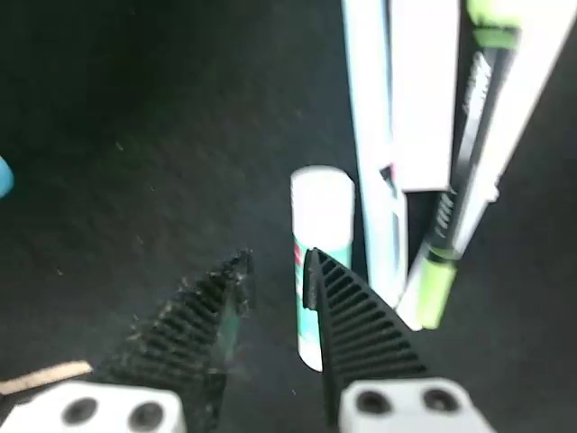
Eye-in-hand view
- the spot at column 460, row 162 depth from viewpoint: 141 mm.
- the spot at column 272, row 93 depth from viewpoint: 141 mm.
- the green highlighter located at column 453, row 190 depth from viewpoint: 146 mm.
- the spot at column 149, row 265 depth from viewpoint: 176 mm.
